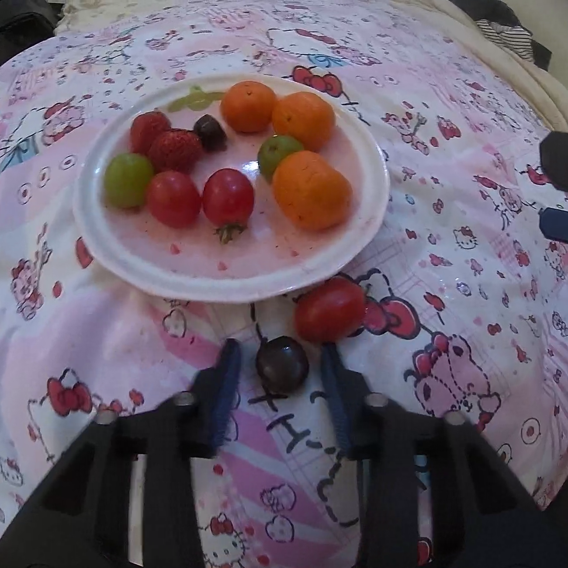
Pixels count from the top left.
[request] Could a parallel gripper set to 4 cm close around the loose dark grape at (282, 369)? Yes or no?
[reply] yes
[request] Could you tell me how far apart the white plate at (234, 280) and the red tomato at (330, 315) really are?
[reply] around 4.6 cm
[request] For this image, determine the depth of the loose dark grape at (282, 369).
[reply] around 11.2 cm
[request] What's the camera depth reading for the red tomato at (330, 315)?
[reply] around 11.7 cm
